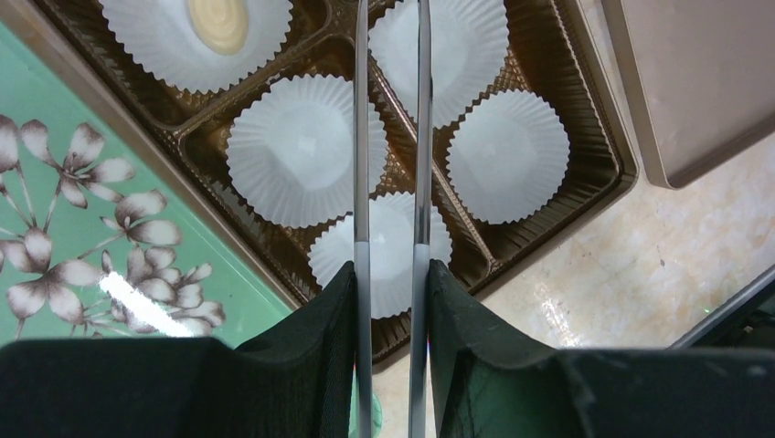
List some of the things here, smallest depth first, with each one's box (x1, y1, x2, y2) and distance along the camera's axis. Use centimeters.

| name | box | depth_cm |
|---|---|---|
| white paper cup liner | [100, 0, 292, 92] | 18.5 |
| green floral tray | [0, 25, 291, 347] | 21.5 |
| brown plastic tray | [34, 0, 637, 361] | 21.6 |
| white paper cup liner | [369, 0, 509, 128] | 22.6 |
| white paper cup liner | [227, 76, 388, 227] | 22.6 |
| white paper cup liner | [309, 193, 451, 319] | 23.1 |
| white paper cup liner | [448, 91, 569, 224] | 26.1 |
| brown box lid | [602, 0, 775, 189] | 28.7 |

